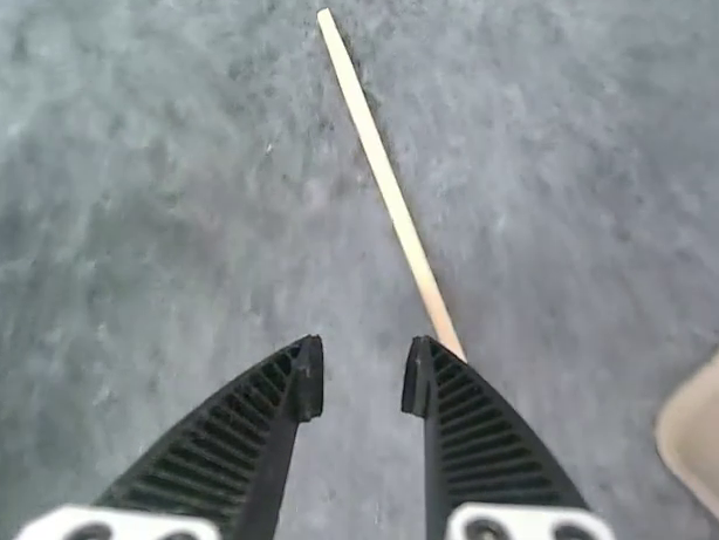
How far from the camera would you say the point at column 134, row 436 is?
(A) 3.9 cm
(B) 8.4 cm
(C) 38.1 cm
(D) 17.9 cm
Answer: D
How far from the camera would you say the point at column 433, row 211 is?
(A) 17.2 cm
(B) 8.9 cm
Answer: A
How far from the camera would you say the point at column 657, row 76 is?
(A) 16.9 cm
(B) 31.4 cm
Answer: A
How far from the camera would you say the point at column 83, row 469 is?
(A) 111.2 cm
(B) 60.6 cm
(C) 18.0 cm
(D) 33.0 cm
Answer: C
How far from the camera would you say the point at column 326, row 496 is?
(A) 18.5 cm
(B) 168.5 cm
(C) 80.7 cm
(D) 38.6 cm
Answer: A
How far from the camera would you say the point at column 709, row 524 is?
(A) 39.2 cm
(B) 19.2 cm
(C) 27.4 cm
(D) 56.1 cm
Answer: B
